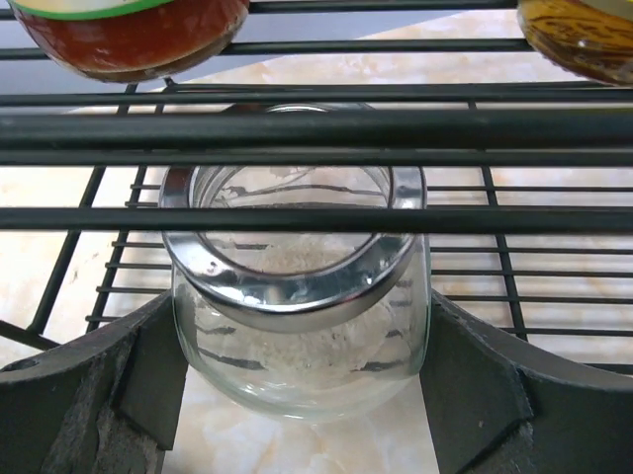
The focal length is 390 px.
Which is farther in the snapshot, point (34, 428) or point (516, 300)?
point (516, 300)

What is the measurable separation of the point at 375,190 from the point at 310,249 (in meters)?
0.026

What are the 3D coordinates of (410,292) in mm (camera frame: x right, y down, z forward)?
(28, 15, 114)

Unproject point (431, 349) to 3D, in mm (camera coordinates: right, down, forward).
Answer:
(37, 35, 124)

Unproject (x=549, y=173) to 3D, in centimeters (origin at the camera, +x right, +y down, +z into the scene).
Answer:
(14.5, -4.2, 23.8)

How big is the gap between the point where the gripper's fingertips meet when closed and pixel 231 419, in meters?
0.084

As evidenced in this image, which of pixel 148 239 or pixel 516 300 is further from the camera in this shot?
pixel 148 239

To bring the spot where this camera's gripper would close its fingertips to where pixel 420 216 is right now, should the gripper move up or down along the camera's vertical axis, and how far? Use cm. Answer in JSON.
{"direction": "up", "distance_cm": 2.4}

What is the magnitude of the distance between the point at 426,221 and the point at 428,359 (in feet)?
0.240

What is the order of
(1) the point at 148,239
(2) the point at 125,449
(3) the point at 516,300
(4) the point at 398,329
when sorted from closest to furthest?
(2) the point at 125,449 < (4) the point at 398,329 < (3) the point at 516,300 < (1) the point at 148,239

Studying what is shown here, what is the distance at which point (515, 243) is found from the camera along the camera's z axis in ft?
0.707

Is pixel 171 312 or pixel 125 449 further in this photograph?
pixel 171 312

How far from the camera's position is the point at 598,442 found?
5.6 cm

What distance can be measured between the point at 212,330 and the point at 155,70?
0.069 m

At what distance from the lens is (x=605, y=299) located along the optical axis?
0.196 meters

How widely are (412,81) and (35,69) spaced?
30.5cm

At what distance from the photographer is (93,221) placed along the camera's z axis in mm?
74

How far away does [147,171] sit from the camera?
0.252 meters

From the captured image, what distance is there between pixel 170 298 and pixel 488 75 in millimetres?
269

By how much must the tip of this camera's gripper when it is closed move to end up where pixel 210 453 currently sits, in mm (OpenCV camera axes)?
(-46, 79, 29)

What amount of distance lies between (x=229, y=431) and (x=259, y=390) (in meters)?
0.089

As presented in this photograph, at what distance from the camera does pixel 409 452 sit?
174mm

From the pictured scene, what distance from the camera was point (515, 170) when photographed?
0.240m

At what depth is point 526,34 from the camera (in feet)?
0.290

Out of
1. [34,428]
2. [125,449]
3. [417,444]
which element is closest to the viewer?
[34,428]

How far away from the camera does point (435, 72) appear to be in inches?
11.16

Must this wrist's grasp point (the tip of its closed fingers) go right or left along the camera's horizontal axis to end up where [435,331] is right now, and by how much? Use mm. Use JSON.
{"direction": "right", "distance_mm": 41}
